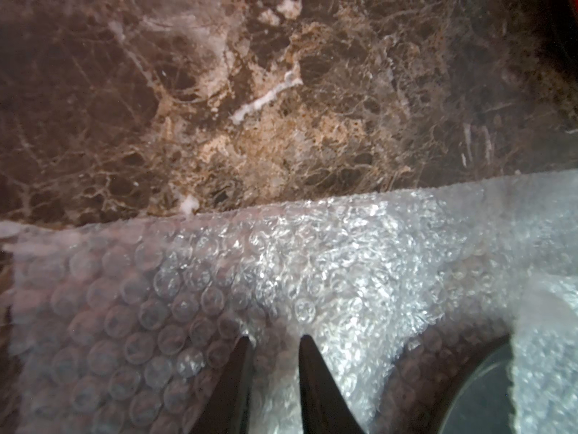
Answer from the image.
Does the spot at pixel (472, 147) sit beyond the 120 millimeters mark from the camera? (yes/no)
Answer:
yes
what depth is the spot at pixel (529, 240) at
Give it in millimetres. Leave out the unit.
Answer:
168
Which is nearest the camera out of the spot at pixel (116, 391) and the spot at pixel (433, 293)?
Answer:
spot at pixel (116, 391)
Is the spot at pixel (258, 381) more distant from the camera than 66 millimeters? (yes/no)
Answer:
yes
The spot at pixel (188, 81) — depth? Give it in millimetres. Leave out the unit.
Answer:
103
